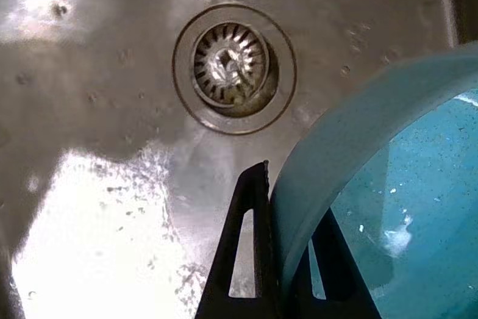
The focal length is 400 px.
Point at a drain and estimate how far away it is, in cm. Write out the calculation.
Location: (234, 60)
Opposite edges: (234, 5), (234, 133)
Apparent span = 133 - 5 = 128 px
Actual span ≈ 11.6 cm
Distance = focal length × actual span / apparent span = 400 × 11.6 / 128 = 36.2 cm
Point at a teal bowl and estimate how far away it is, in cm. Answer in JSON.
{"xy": [472, 191], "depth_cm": 14.0}
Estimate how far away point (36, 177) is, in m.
0.327
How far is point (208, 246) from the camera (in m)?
0.371
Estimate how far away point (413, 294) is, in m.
0.146
